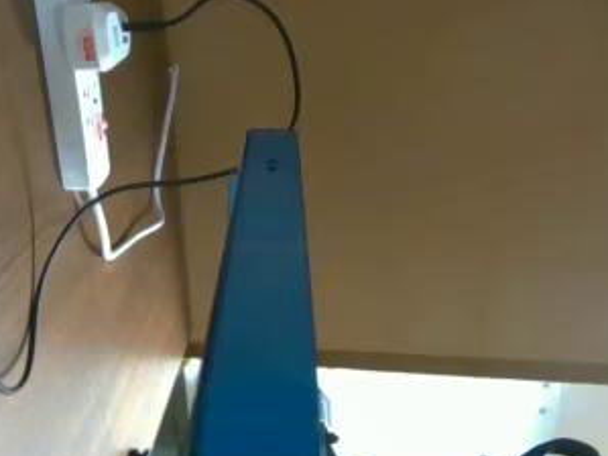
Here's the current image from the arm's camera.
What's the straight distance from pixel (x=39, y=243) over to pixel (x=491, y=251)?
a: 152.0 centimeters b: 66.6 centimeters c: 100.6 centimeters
b
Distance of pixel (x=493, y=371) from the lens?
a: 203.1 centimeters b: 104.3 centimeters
b
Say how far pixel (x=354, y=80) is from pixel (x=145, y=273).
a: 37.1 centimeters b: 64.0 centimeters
a
